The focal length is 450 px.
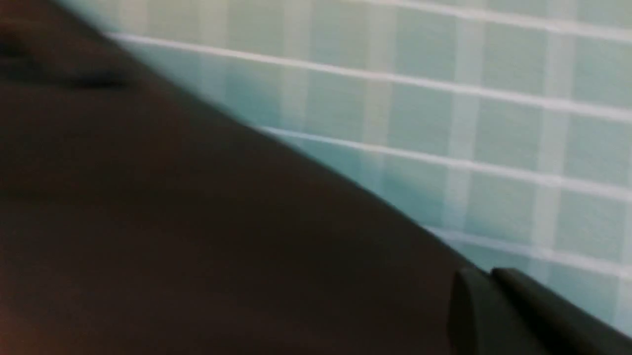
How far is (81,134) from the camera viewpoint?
0.25m

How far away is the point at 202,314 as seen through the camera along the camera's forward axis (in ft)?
0.80

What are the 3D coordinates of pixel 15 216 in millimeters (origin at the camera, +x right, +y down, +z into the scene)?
(-176, 18, 255)

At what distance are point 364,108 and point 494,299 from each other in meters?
0.17

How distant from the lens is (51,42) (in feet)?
0.83

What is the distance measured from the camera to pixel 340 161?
24.9 centimetres

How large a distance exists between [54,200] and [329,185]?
154mm

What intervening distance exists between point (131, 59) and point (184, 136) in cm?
5.3

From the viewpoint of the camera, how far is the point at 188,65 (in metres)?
0.25

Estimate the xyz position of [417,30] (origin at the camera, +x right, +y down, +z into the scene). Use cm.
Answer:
(4.9, -8.3, 24.0)

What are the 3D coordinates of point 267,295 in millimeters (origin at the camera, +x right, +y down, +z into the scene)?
(-31, 59, 242)

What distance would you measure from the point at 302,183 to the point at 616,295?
179 millimetres

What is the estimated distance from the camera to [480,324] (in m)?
0.08

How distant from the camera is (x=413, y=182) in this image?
0.807 feet

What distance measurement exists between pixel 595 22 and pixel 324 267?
19.2cm

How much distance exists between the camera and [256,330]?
24.0 centimetres

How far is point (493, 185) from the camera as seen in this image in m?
0.24
